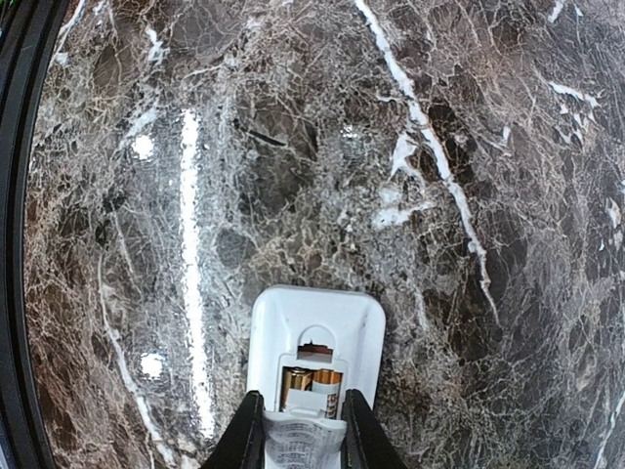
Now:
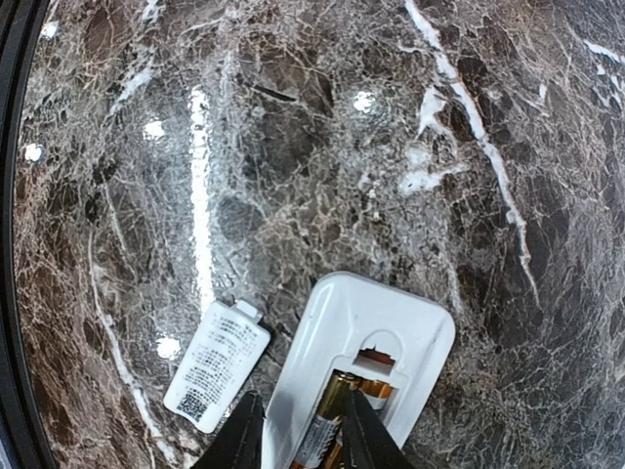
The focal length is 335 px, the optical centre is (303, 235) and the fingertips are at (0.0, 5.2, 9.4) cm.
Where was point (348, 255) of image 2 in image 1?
[328, 281]
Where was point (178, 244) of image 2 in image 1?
[181, 269]
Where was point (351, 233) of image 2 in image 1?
[330, 261]
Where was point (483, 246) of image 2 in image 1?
[447, 273]
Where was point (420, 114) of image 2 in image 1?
[393, 158]
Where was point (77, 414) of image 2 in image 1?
[81, 421]
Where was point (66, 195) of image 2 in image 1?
[77, 220]
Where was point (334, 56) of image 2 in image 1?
[319, 105]
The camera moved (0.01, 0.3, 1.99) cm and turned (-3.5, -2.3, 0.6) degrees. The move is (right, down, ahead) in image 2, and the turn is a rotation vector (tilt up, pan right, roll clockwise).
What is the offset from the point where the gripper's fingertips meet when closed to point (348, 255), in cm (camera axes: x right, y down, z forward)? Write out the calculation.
Match in image 1: (328, 281)
Lens distortion: small
Corrected for the turn = (328, 281) rotated by (3.5, 2.3, -0.6) degrees = (342, 260)
Shift in x = 342 - 348 = -6 px, too small to triangulate
Depth by eye ≈ 11.4 cm
Right of the camera = (x - centre x) · depth / focal length = (348 - 303) · 11.4 / 335 = 1.5 cm
Down from the camera = (y - centre y) · depth / focal length = (255 - 235) · 11.4 / 335 = 0.7 cm
From the fingertips = (right, down, depth) - fingertips = (1.5, 0.7, 11.4) - (0.0, 5.2, 9.4) = (1.5, -4.5, 2.0) cm
Between the fingers? no
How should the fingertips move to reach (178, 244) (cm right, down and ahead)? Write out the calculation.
Match in image 1: (181, 269)
Lens distortion: small
Corrected for the turn = (181, 269) rotated by (3.5, 2.3, -0.6) degrees = (197, 249)
Shift in x = 197 - 178 = 19 px
Pixels from centre = 197 - 303 = -106 px
Depth = (focal length · move right - pixels from centre · move ahead) / shift = (335 · 0.01 - (-106) · 1.99) / 19 = (3.35 - (-210.94)) / 19 = 214.29 / 19 = 11.3 cm
Right of the camera ≈ -4.4 cm
Down from the camera ≈ 0.3 cm
From the fingertips = (right, down, depth) - fingertips = (-4.4, 0.3, 11.3) - (0.0, 5.2, 9.4) = (-4.4, -4.9, 1.9) cm
Between the fingers? no
